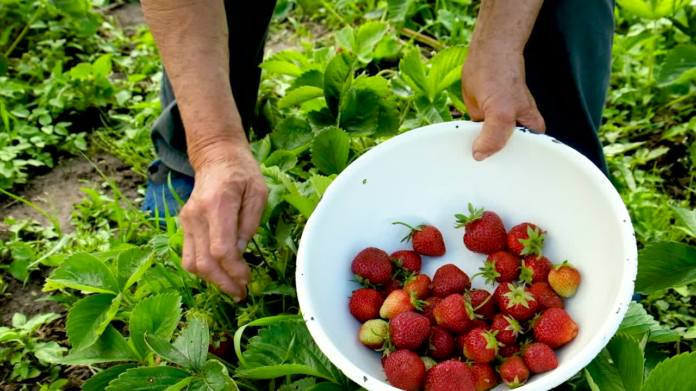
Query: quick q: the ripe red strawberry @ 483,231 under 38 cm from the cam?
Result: No
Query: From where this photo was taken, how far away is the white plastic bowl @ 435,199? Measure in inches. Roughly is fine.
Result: Around 39 in
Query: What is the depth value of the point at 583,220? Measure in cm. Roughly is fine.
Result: Around 89 cm
